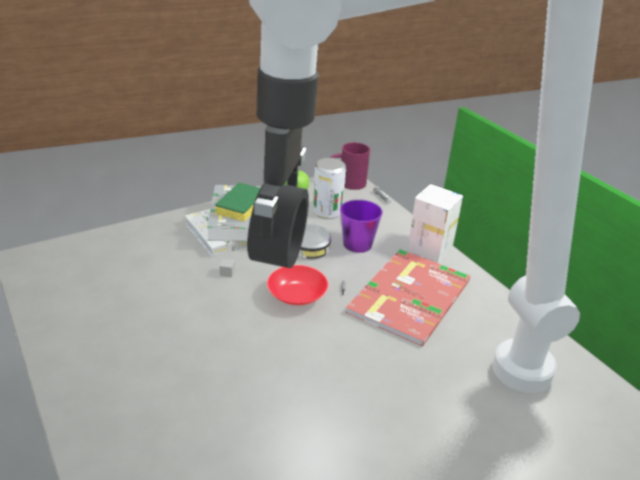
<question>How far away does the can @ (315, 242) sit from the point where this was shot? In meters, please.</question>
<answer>Approximately 1.28 meters.</answer>
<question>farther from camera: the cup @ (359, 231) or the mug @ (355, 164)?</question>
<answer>The mug.</answer>
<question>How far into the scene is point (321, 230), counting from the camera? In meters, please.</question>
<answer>Approximately 1.31 meters.</answer>
